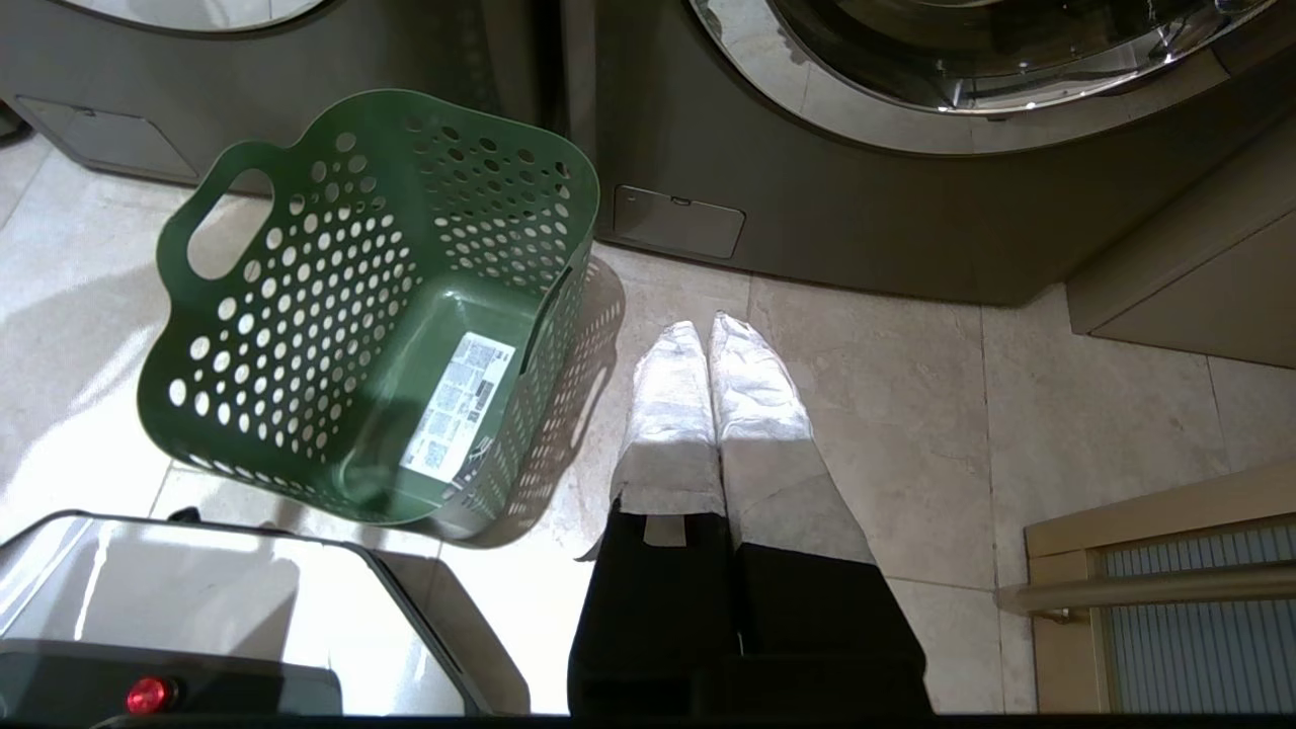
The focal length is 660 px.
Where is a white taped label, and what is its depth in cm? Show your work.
Pixel: (457, 408)
Opposite edges: (425, 475), (491, 339)
Size in the image = sqrt((491 - 425)**2 + (475 - 339)**2) = 151 px
Real size ~ 19.2 cm
Distance = focal length * real size / size in the image = 660 * 19.2 / 151 = 83.9 cm
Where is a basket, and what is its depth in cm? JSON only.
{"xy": [352, 366], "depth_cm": 77.6}
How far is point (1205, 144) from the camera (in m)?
0.606
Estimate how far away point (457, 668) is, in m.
0.524
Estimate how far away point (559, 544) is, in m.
0.782
